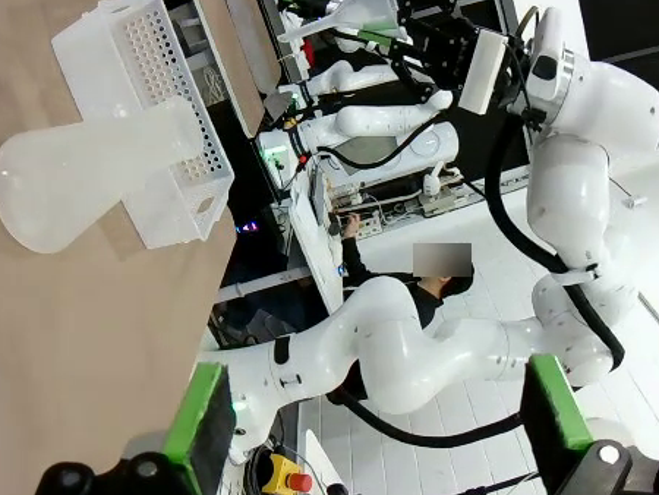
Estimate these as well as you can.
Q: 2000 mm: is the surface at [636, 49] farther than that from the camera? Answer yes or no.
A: yes
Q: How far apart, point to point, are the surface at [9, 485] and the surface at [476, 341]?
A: ~648 mm
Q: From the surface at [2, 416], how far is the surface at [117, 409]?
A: Around 145 mm, point to point.
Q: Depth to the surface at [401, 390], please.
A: It's about 736 mm away.
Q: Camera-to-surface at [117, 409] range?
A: About 438 mm.
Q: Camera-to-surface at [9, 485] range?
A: It's 281 mm away.
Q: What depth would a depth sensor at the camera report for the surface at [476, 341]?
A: Maybe 763 mm.
